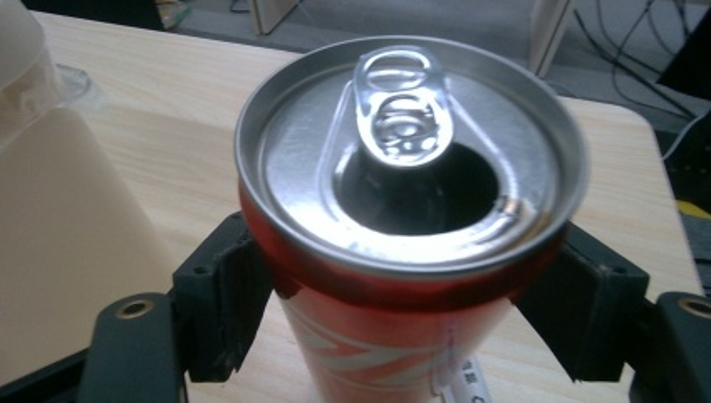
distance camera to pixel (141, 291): 16 cm
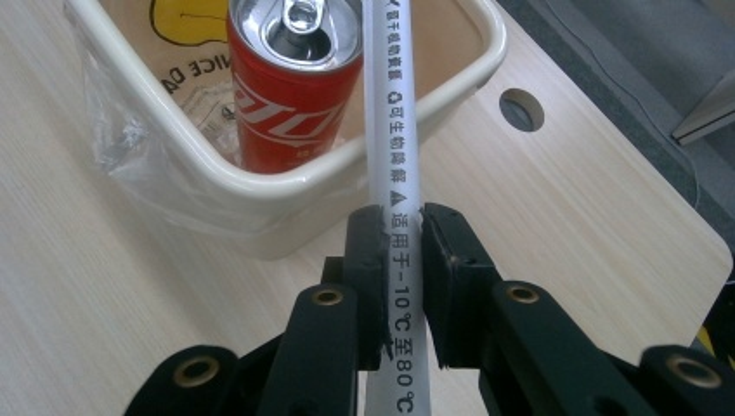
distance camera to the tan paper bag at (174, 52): 24 cm
